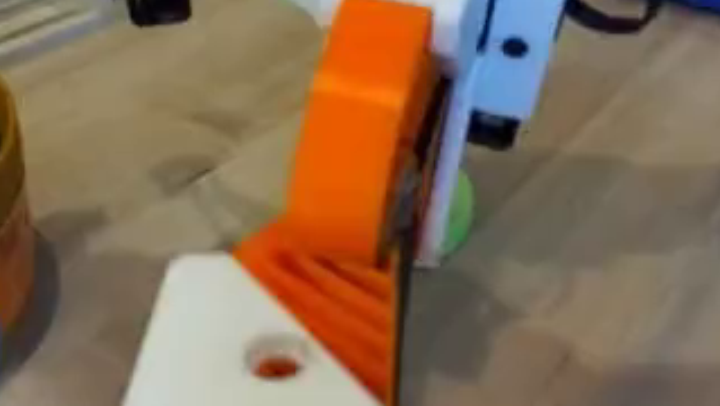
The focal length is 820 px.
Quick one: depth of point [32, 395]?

Approximately 33.6 centimeters.

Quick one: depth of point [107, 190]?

Approximately 43.1 centimeters.

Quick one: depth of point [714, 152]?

Approximately 49.0 centimeters.

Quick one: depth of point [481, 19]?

Approximately 21.3 centimeters.

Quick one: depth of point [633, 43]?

Approximately 58.3 centimeters.

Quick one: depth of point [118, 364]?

Approximately 34.9 centimeters.

